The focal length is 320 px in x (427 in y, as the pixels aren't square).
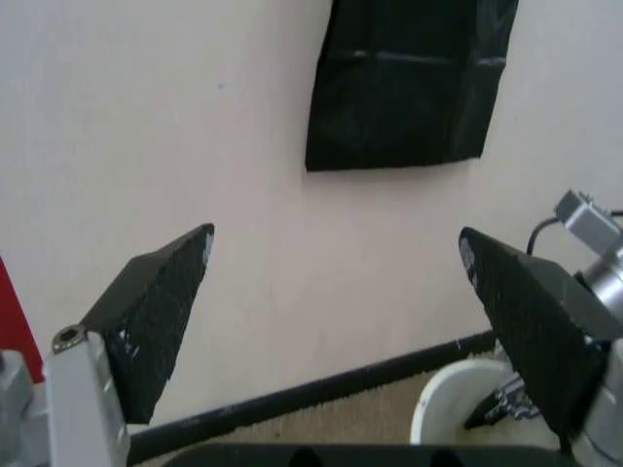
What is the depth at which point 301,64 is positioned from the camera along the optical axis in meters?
0.408

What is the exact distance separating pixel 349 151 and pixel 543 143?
411 mm

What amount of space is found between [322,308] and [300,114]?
279 mm

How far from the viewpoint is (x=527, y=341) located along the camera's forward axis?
9.1 centimetres

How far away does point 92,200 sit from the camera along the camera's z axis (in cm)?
39.2

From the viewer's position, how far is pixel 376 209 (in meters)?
0.537

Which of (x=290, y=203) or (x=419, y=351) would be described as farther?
(x=419, y=351)

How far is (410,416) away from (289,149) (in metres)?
0.509

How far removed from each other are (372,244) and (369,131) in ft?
0.571

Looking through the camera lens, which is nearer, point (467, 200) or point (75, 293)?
point (75, 293)

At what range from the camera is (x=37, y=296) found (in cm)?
41.5

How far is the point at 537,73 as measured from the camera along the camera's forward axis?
524 mm

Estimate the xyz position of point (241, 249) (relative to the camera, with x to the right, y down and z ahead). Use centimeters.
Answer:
(-10.5, 1.7, 48.7)

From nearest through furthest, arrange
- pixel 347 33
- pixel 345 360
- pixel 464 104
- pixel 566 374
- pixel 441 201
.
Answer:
pixel 566 374 < pixel 347 33 < pixel 464 104 < pixel 441 201 < pixel 345 360

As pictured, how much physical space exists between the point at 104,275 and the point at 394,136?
1.427 feet

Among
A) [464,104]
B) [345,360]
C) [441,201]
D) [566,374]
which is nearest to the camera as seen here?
[566,374]

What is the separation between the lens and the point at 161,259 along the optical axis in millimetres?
97

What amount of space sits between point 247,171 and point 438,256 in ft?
1.321

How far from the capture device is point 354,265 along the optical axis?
571mm

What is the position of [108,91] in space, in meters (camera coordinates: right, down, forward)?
(-0.228, -0.121, 0.354)

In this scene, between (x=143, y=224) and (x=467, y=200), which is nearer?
(x=143, y=224)

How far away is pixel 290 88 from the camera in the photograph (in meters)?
0.416

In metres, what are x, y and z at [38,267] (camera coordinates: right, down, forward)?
(-0.349, 0.031, 0.401)
